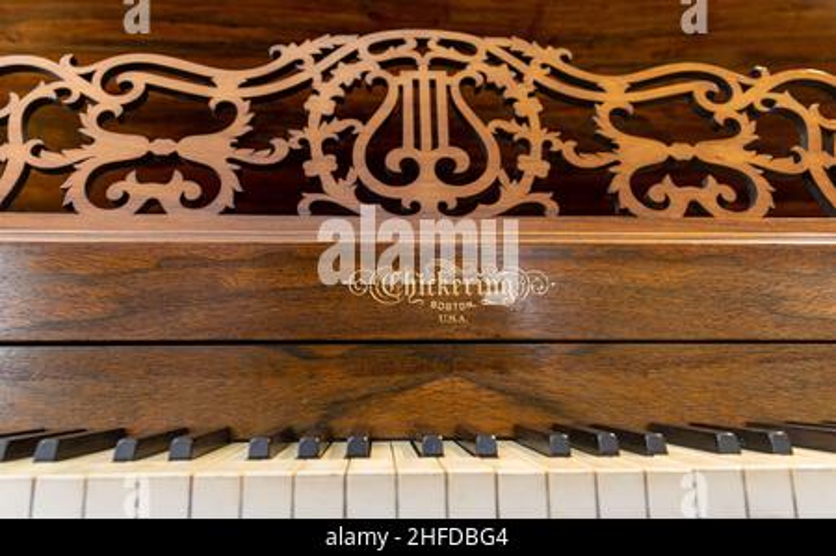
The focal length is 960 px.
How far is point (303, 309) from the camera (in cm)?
58.2
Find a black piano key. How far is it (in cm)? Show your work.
Position in the image: (757, 437)
Edges: (692, 423), (792, 447)
Apparent span = sqrt((792 - 692)^2 + (447 - 423)^2) = 103 px
Physical span ≈ 5.2 cm
Distance from the camera = focal length * physical span / apparent span = 960 * 5.2 / 103 = 48.5 cm
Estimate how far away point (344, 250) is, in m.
0.596
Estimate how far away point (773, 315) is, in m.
0.592
